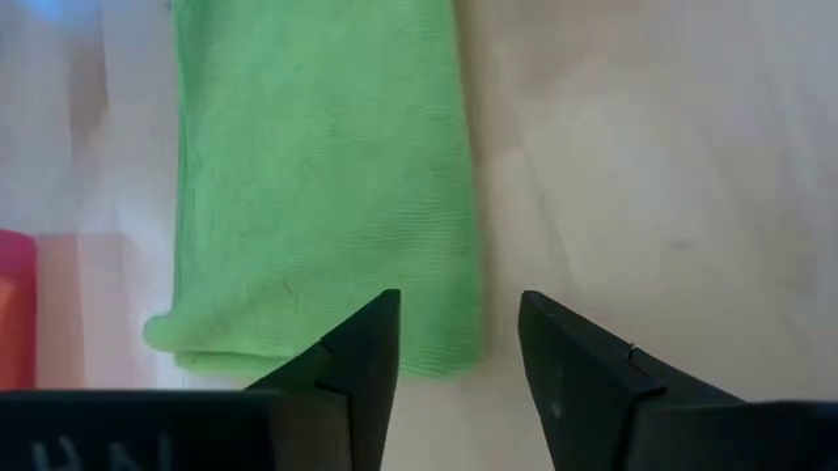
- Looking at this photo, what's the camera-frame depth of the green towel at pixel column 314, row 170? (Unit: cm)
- Roughly 17.6 centimeters.
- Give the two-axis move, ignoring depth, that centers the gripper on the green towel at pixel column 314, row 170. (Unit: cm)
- 5.5 centimeters to the left, 2.2 centimeters up.
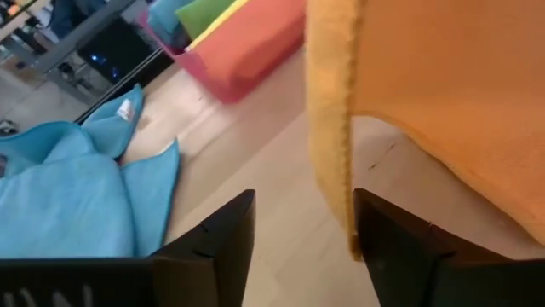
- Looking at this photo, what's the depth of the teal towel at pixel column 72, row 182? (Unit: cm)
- Roughly 25.7 centimeters.
